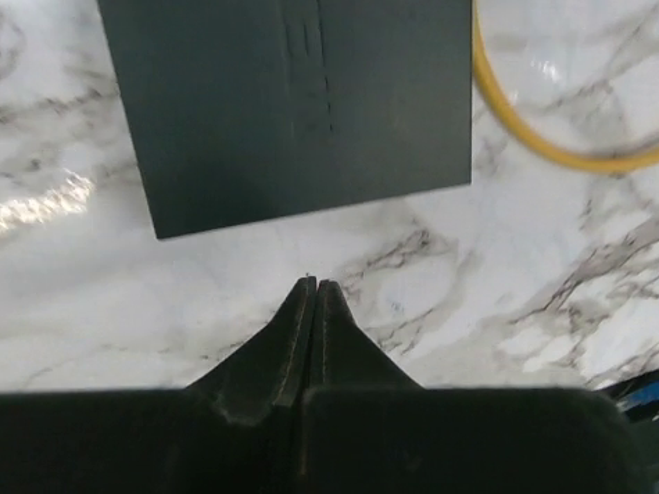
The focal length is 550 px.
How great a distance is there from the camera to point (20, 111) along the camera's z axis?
158mm

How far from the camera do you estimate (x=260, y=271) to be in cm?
20.0

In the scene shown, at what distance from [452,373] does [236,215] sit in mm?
135

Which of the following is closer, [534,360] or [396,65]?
[396,65]

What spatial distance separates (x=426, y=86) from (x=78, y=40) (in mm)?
101

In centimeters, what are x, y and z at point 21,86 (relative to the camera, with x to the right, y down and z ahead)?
(-8.8, -4.6, 15.5)

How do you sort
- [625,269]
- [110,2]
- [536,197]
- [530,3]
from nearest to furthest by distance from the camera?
[110,2] → [530,3] → [536,197] → [625,269]

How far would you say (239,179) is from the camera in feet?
0.535

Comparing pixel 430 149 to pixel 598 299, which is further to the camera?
pixel 598 299

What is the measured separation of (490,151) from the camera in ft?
0.663

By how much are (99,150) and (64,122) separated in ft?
0.041

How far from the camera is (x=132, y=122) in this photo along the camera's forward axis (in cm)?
15.6

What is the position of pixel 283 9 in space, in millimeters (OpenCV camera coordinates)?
(-13, -66, 148)

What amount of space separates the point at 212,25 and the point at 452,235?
11.9 centimetres

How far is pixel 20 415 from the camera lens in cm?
4.1

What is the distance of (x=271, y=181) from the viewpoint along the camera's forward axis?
0.165m

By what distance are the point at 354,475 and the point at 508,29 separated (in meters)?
0.181

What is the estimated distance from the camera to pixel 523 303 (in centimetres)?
24.0

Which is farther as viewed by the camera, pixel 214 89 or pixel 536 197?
pixel 536 197

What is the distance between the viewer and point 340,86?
156mm

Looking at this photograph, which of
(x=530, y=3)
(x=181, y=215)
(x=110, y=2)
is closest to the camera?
(x=110, y=2)

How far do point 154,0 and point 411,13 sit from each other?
0.230 ft

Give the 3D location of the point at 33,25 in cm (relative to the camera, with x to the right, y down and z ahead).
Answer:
(-8.2, -6.2, 14.9)
